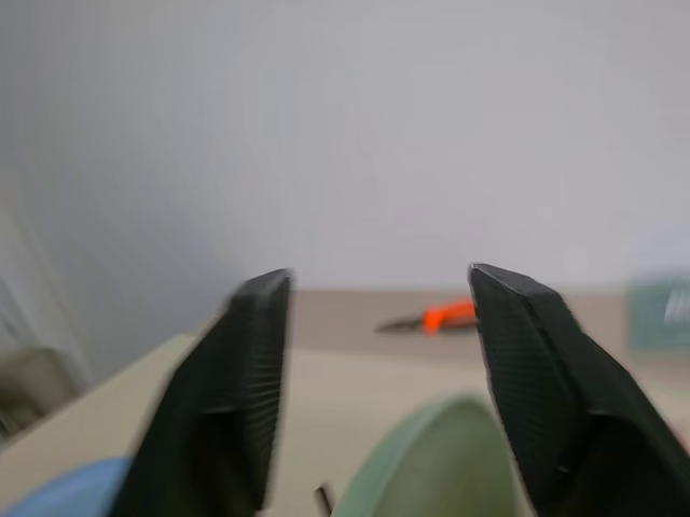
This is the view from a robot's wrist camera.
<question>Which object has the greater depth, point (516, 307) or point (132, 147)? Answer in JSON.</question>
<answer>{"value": "point (132, 147)"}</answer>
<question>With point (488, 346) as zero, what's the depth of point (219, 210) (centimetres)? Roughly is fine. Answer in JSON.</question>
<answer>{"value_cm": 76}</answer>
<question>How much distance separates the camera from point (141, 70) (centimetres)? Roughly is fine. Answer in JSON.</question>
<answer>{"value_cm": 80}</answer>
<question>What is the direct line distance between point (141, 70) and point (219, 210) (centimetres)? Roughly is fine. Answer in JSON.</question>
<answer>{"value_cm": 30}</answer>
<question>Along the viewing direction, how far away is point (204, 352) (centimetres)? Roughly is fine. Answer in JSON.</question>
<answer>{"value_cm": 7}</answer>
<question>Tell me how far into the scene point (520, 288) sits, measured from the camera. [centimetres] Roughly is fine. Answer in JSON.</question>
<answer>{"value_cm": 8}</answer>
